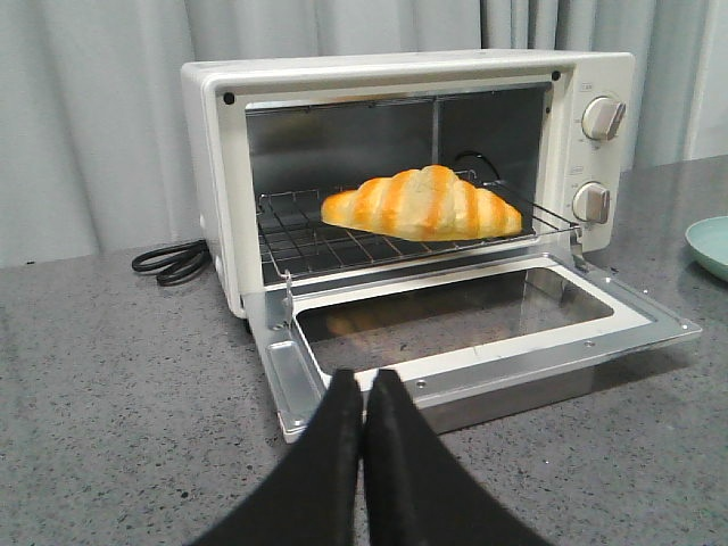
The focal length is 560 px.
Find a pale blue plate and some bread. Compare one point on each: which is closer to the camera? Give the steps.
Pale blue plate: pixel (706, 236), depth ≈ 58.2 cm
Bread: pixel (415, 205), depth ≈ 41.0 cm
Comparison: 41.0 < 58.2
Closer: bread
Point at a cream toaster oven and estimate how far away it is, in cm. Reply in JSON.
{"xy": [496, 327], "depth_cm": 44.4}
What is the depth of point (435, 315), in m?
0.465
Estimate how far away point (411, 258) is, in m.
0.473
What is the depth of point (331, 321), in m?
0.463
